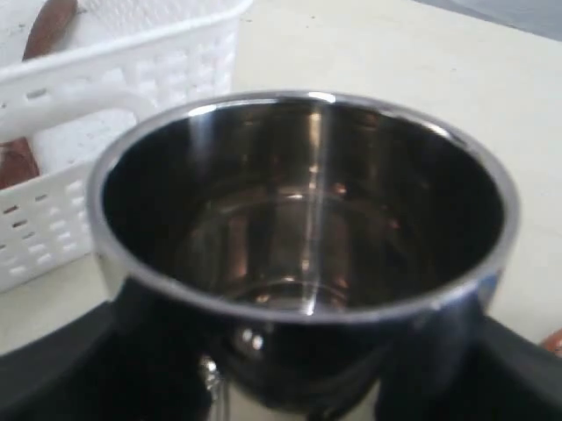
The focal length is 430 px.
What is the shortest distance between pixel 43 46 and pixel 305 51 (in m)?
0.141

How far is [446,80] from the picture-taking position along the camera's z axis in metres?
0.258

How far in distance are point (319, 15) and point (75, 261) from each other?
0.720 ft

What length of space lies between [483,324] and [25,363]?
0.086 m

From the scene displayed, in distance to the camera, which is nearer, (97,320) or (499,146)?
(97,320)

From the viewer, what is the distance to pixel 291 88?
239mm

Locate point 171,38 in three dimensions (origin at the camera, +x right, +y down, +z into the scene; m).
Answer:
(-0.027, -0.039, 0.110)

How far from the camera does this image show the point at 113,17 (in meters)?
0.252

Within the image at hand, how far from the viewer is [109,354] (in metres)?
0.080

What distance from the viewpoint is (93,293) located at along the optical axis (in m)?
0.151

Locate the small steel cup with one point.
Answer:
(303, 238)

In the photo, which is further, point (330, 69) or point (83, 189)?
point (330, 69)

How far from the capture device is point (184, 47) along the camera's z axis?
115 mm

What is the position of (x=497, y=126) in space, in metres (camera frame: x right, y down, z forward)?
(0.117, -0.036, 0.236)

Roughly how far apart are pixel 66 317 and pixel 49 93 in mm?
80

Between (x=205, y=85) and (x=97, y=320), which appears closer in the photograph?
(x=97, y=320)

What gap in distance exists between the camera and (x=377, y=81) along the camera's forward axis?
0.250 metres

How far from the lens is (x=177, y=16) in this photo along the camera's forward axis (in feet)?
0.863
